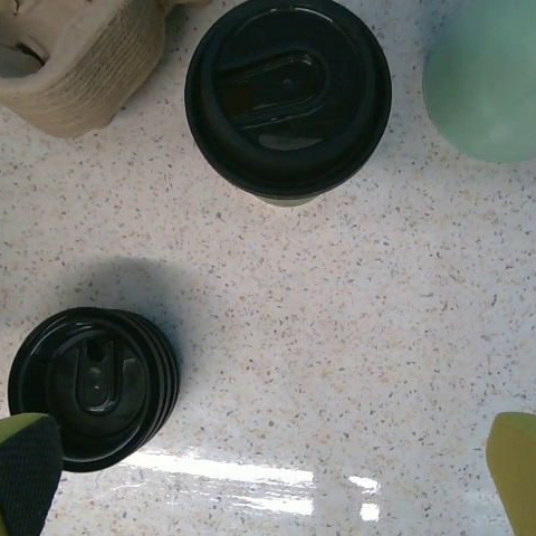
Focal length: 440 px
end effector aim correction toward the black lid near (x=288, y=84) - right: 1 centimeter, up: 6 centimeters
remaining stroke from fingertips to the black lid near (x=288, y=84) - 13 centimeters
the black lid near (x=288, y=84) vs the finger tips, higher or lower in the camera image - higher
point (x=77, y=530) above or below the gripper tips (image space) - below
